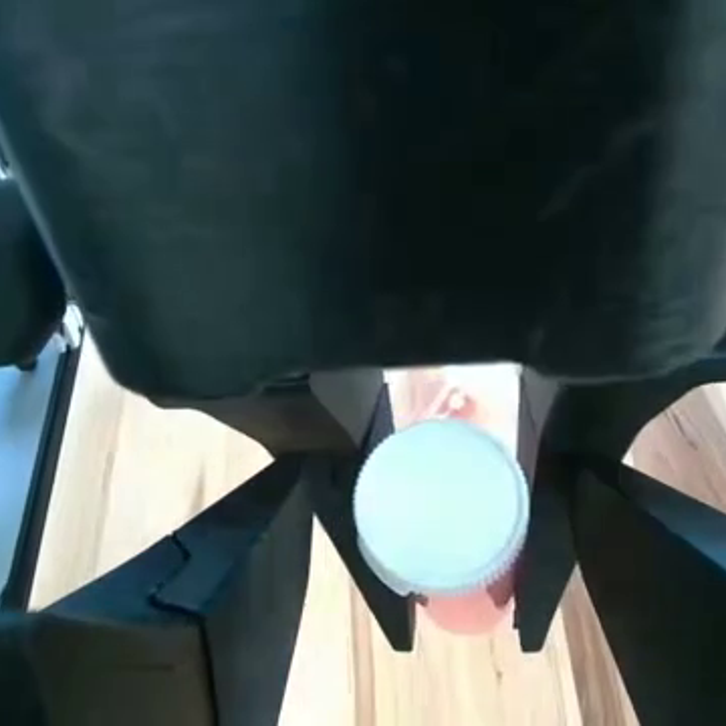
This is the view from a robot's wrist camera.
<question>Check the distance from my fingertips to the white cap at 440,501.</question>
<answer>1.7 centimetres</answer>
